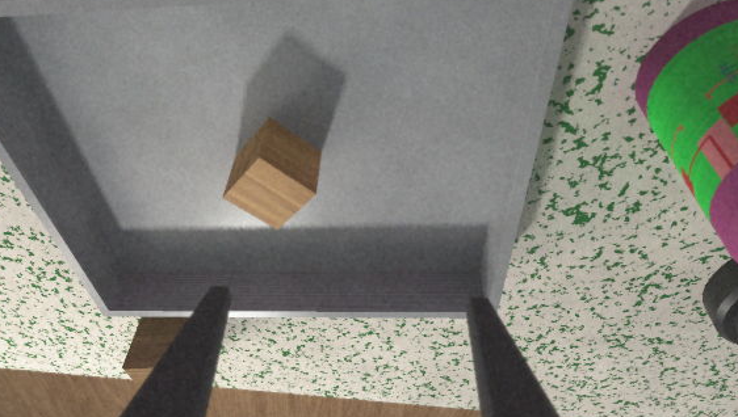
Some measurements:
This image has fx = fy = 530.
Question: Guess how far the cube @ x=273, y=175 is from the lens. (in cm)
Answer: 22.6cm.

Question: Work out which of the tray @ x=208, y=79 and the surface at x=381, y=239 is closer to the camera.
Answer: The tray @ x=208, y=79.

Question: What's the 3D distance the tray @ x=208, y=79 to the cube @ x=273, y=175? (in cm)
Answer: 5.1cm.

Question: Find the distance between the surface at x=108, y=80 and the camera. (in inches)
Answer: 9.1in.

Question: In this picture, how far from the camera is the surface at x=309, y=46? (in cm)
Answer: 22.0cm.

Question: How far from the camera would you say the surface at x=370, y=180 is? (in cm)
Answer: 26.7cm.

